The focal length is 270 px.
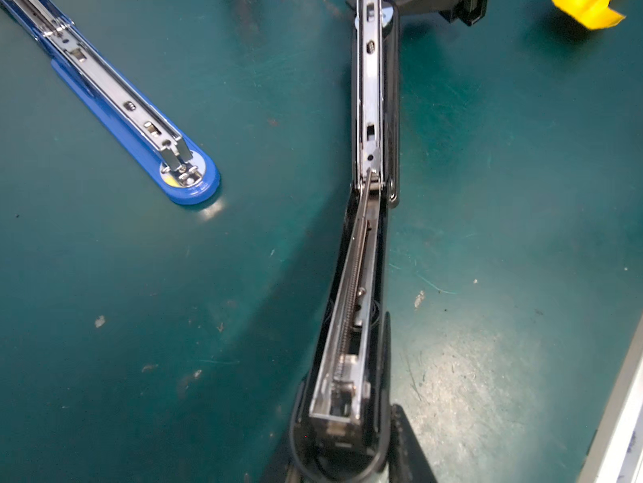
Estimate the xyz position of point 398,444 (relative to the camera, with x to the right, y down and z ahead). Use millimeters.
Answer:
(21, 51, 68)

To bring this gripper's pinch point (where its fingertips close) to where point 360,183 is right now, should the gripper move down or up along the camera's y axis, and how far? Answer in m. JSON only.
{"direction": "up", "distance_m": 0.085}

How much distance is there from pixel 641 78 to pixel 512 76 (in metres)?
0.14

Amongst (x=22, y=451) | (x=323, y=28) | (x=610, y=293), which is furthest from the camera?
(x=323, y=28)

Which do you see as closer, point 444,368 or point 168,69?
point 444,368

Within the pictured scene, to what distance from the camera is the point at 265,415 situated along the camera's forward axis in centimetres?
14.2

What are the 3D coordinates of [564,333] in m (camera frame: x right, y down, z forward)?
(0.158, 0.056, 0.160)

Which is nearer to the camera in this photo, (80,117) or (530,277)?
(530,277)

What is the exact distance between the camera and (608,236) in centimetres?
18.6

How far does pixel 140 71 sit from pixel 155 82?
0.02 meters

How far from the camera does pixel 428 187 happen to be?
0.641 ft

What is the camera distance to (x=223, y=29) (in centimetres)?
24.3

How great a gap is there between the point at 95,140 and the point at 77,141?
1.1 cm

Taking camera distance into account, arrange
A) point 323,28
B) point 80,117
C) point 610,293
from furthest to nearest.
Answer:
point 323,28 > point 80,117 > point 610,293

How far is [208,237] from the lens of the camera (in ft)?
0.58

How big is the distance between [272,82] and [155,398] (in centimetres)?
21.5

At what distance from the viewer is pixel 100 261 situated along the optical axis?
0.557ft

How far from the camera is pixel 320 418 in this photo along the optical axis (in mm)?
68

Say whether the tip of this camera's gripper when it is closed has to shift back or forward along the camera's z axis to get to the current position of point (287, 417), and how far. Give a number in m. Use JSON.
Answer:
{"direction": "forward", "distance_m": 0.051}

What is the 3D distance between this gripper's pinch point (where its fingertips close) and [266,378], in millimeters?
70

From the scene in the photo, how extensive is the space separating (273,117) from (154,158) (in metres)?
0.08

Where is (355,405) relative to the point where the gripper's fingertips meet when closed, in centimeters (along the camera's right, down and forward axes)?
(0.3, -1.4, -1.9)

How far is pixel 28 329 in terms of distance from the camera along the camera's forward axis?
0.15 meters

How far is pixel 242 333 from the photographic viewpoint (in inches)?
6.17

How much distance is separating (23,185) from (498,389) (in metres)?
0.32

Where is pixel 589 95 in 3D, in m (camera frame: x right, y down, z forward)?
(0.245, -0.124, 0.236)

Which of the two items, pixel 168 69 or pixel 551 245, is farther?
pixel 168 69
